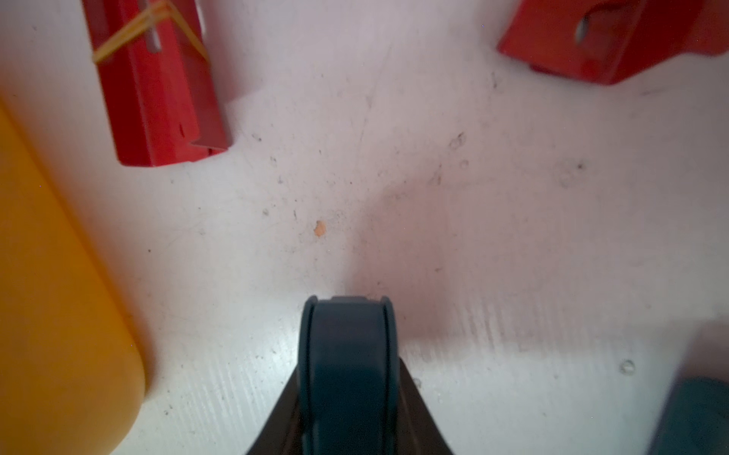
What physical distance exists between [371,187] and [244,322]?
0.086 metres

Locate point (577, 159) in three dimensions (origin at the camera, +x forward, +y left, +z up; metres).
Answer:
(0.086, -0.075, 0.022)

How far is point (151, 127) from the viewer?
11.1cm

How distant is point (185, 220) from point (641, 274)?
7.21 inches

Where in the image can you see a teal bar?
(347, 353)

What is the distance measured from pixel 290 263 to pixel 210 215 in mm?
43

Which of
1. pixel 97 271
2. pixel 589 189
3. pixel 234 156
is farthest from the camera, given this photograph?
pixel 97 271

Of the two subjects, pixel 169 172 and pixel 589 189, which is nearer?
pixel 589 189

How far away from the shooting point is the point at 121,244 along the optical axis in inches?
5.18

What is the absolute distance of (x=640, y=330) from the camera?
3.56 inches

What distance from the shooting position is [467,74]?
0.089m

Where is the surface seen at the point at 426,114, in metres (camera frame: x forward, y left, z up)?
(0.093, -0.026, 0.038)

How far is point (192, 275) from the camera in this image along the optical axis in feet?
0.412

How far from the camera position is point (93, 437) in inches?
4.10

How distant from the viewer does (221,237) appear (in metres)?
0.119

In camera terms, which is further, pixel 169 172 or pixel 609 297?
pixel 169 172

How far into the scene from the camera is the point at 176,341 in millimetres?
135

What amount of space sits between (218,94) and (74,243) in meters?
0.105
